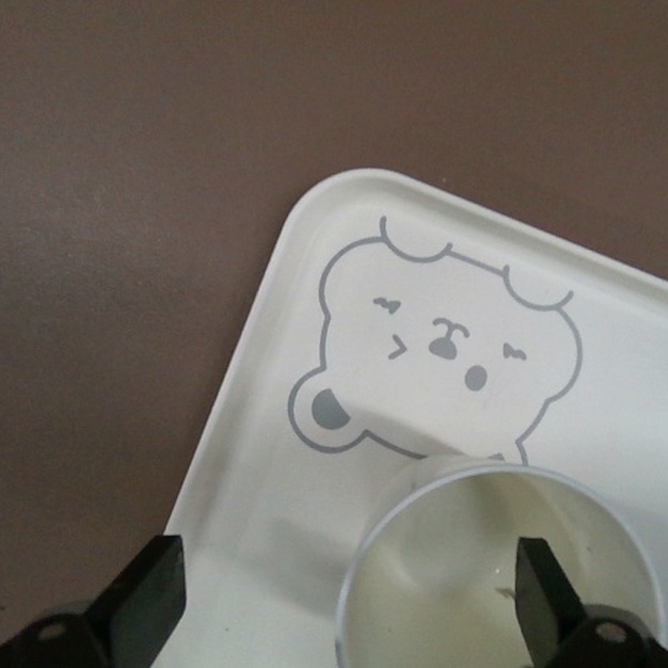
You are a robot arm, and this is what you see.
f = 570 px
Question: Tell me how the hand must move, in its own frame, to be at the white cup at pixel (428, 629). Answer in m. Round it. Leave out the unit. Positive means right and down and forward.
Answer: (0.02, 0.03, 0.02)

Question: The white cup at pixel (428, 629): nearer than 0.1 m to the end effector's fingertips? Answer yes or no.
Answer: Yes.

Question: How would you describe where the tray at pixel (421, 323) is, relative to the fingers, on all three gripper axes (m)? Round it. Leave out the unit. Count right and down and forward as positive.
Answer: (0.02, -0.07, 0.05)

